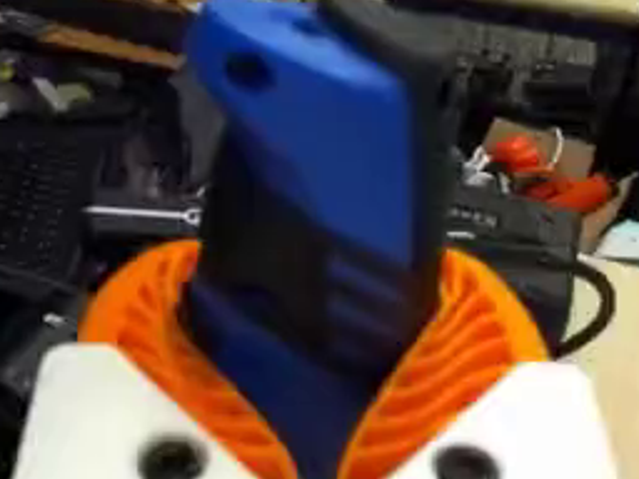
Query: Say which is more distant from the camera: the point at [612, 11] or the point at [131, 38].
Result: The point at [612, 11].
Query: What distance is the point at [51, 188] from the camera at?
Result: 90.3 cm.
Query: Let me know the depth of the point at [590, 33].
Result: 220.4 cm.
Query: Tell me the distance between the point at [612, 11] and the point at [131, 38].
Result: 120.0 cm.
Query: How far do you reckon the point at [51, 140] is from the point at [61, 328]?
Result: 63.4 cm.
